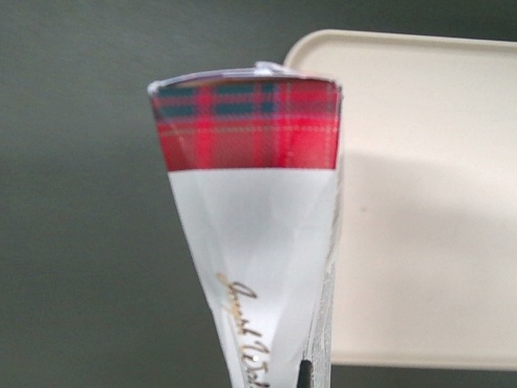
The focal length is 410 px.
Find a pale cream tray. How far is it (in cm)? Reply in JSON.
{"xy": [492, 239], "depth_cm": 33.2}
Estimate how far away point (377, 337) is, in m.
0.355
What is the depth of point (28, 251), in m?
0.329
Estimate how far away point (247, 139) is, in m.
0.079
